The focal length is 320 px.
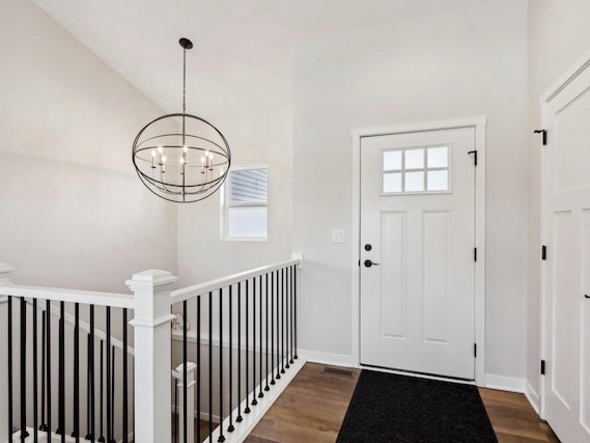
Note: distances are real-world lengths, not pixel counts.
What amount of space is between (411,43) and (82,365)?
4.54 meters

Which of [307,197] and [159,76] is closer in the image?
[307,197]

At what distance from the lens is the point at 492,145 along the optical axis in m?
2.40

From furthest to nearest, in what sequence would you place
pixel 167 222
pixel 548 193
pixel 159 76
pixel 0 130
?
pixel 167 222, pixel 159 76, pixel 0 130, pixel 548 193

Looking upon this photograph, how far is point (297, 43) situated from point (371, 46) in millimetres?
723

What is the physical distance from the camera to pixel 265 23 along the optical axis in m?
2.85

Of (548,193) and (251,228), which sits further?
(251,228)

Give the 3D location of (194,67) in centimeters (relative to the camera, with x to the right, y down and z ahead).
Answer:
(-112, -171, 357)

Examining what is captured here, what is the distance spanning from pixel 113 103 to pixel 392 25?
322 centimetres

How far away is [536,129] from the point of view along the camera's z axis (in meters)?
2.14

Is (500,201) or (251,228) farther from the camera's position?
(251,228)

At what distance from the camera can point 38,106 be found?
3128mm

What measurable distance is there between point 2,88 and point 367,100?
3204mm

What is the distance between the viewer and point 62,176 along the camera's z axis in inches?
132

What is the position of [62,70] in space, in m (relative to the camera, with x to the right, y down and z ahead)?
(-2.40, -1.56, 3.33)

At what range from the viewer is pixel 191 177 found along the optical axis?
4.79m

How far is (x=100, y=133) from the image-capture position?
372cm

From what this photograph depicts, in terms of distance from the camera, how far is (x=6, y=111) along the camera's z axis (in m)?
2.87

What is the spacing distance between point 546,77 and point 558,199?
31.7 inches

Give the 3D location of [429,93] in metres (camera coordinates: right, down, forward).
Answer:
(1.10, -1.04, 2.58)

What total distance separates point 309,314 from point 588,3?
8.86 feet

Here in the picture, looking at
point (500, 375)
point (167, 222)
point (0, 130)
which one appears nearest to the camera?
point (500, 375)

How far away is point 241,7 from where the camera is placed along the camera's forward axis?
273 cm
